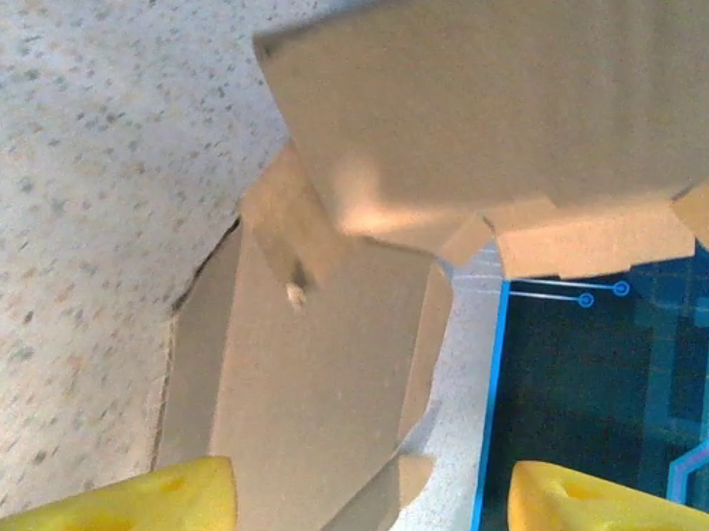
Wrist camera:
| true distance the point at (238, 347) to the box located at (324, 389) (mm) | 86 |
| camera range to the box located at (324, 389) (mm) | 333 |
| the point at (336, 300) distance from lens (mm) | 338 |
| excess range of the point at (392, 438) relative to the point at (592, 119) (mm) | 315 |
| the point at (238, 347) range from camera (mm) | 265 |
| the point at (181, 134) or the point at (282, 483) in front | point at (181, 134) |
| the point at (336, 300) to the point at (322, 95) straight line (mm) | 229 |
